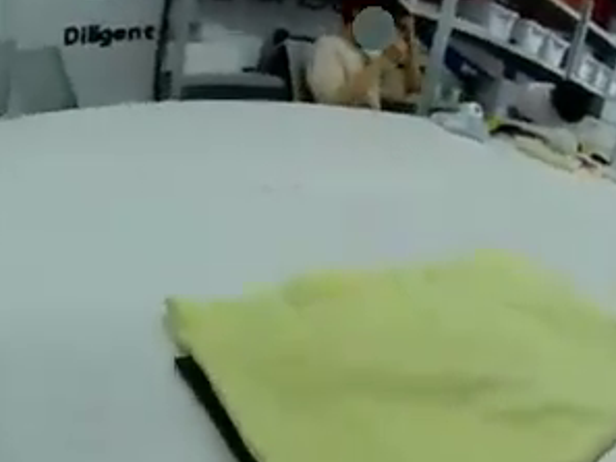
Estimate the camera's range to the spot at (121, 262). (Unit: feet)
1.1
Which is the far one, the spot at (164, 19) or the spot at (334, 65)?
spot at (164, 19)
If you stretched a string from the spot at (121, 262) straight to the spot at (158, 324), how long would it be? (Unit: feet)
0.3
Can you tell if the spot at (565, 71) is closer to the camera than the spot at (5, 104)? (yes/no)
no
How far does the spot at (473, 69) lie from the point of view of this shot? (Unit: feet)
11.1
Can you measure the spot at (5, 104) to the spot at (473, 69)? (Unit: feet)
10.9
